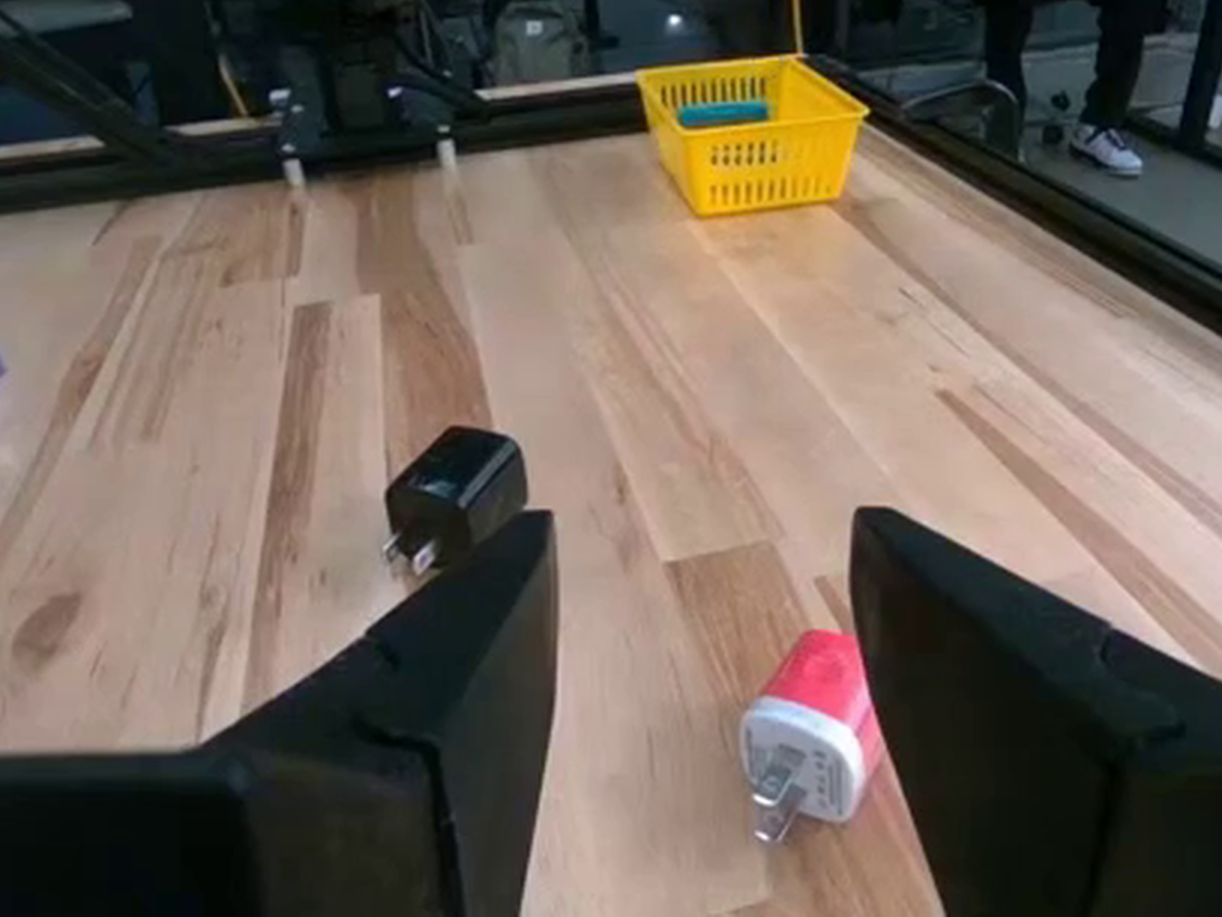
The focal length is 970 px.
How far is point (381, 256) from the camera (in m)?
0.586
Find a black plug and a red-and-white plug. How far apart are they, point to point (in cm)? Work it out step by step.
Black plug: at (453, 495), depth ≈ 30.9 cm
Red-and-white plug: at (807, 735), depth ≈ 22.1 cm
Gap across the image ≈ 10.6 cm
Depth gap = 30.9 - 22.1 = 8.8 cm
Total distance = √(gap across the image² + depth gap²) = √(10.6² + 8.8²) = 13.8 cm
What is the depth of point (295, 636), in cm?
30.5
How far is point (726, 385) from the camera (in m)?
0.423
